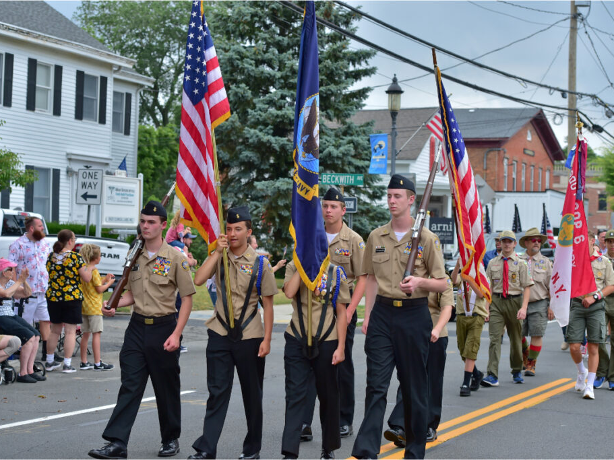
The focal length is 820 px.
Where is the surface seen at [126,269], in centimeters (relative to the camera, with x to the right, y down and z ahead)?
(-153, 34, 696)

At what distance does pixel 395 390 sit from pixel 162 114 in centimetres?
5190

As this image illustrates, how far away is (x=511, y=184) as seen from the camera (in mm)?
57460

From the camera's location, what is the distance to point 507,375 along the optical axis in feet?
40.1

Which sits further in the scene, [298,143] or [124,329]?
[124,329]

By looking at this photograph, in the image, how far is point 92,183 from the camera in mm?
18420

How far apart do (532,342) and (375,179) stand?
17.9m

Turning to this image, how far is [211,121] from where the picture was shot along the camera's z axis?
7.49 metres

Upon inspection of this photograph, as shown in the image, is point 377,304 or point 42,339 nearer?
point 377,304

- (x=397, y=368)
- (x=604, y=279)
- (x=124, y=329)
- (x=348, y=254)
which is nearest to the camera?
(x=397, y=368)

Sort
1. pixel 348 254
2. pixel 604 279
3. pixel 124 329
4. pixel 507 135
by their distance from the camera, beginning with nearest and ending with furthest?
pixel 348 254, pixel 604 279, pixel 124 329, pixel 507 135

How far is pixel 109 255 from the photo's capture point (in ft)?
66.6

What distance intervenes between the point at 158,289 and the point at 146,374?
0.71 metres

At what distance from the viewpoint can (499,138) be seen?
54.5 metres

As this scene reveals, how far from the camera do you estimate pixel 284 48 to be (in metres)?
28.4

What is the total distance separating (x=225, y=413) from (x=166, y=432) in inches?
25.8

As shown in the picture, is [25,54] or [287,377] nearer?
[287,377]

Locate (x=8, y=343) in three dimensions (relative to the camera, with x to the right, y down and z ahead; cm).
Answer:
(-372, 141, 1020)

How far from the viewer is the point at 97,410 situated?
8.94 meters

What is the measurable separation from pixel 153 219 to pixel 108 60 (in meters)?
25.1

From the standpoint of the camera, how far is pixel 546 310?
1197 cm

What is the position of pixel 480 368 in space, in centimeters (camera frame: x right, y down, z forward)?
(270, 215, 1274)

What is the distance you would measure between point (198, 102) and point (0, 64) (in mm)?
21689
